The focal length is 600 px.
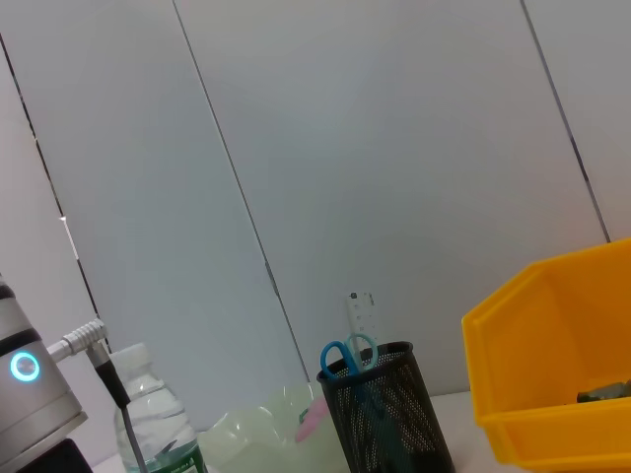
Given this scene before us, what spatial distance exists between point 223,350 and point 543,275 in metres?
0.49

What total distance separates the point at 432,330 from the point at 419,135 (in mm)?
218

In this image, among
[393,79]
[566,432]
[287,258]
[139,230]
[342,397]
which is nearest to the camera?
[566,432]

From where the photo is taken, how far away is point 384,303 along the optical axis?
27.57 inches

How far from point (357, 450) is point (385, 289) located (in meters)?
0.26

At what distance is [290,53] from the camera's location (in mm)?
707

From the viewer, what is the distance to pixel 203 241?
0.85 m

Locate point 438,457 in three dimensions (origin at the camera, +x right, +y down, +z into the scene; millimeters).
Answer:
(89, 168, 460)

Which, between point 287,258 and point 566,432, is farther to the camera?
point 287,258

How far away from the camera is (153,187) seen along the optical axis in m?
0.88

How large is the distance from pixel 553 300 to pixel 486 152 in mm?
159

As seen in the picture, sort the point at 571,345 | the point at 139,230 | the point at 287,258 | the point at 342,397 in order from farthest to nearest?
the point at 139,230 > the point at 287,258 > the point at 571,345 > the point at 342,397

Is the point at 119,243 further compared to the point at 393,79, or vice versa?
the point at 119,243

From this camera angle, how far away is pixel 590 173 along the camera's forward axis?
0.56 metres

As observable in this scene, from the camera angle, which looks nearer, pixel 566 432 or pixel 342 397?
pixel 566 432

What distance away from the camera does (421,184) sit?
2.121ft

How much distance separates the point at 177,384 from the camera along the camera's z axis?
3.074 feet

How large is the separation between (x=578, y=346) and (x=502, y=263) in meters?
0.11

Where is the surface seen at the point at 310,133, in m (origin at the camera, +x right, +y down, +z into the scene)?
(-0.014, -0.125, 0.713)

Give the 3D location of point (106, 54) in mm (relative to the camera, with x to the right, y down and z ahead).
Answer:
(-316, -270, 886)

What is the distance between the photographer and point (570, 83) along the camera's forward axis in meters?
0.55

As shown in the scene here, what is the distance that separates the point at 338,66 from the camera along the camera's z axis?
675 millimetres

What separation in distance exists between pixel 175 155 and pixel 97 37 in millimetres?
222
